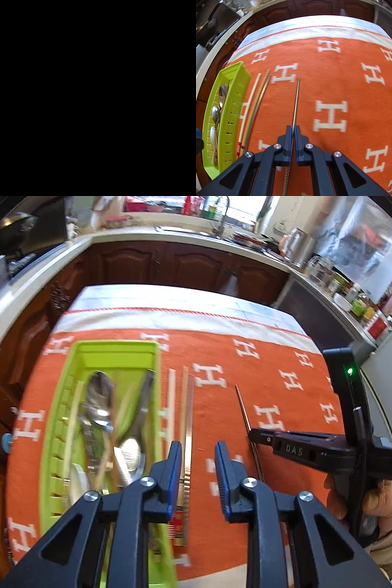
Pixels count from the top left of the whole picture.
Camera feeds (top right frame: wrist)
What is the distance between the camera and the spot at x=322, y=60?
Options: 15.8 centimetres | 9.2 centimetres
15.8 centimetres
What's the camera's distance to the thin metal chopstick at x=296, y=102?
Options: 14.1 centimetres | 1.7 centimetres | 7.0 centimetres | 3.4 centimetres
14.1 centimetres
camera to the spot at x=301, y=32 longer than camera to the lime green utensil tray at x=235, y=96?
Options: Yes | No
Yes
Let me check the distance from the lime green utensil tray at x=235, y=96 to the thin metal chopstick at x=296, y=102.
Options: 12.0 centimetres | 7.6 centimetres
12.0 centimetres
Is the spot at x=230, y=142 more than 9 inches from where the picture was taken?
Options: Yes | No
No
